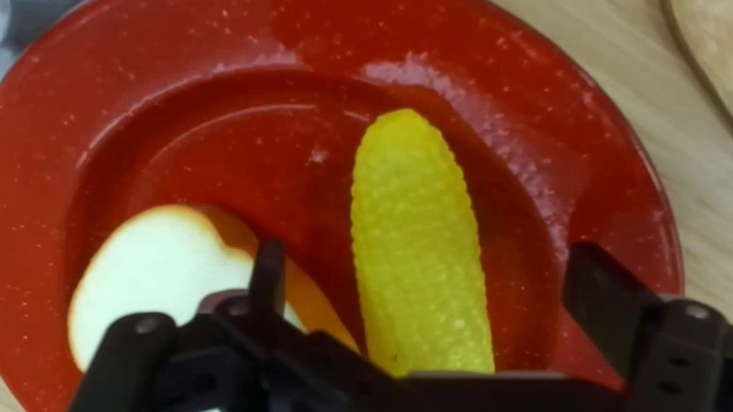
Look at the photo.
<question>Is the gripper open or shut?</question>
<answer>Open</answer>
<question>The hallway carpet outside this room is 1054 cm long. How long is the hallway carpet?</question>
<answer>1054 cm</answer>
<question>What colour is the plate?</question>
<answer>The plate is red with small pale specks.</answer>
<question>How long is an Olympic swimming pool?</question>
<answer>50 metres</answer>
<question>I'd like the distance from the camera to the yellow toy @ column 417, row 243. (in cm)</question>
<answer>~15.8 cm</answer>
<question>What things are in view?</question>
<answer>A plate holding a corn cob and what looks like a slice of bread, with black gripper fingers in front and a wooden surface beneath.</answer>
